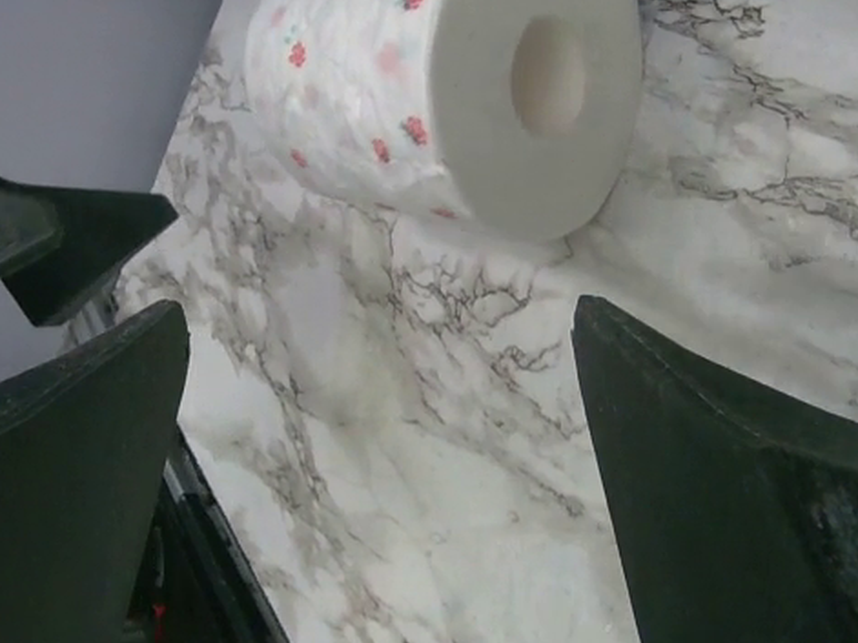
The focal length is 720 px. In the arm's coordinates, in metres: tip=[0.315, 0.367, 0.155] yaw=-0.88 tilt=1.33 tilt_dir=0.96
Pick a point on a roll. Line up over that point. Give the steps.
Roll: pixel (445, 66)
Going straight down, the gripper lands at: (693, 372)
Offset right in the picture ≈ -0.012 m
Offset up in the picture ≈ 0.080 m
Picture right, in the arm's axes = (cos(yaw), sin(yaw)) = (cos(-0.88), sin(-0.88)) = (0.637, -0.771)
Picture up, in the arm's axes = (-sin(yaw), cos(yaw)) = (0.771, 0.637)
Move = offset right × picture right + offset up × picture up = -0.012 × (0.637, -0.771) + 0.080 × (0.771, 0.637) = (0.054, 0.060) m
Target = tip + move = (0.315, 0.367) + (0.054, 0.060) = (0.369, 0.427) m
Length of the move = √(0.054² + 0.060²) = 0.081 m
Lined up before moving (within 0.02 m)? 0.081 ≥ 0.02, so no
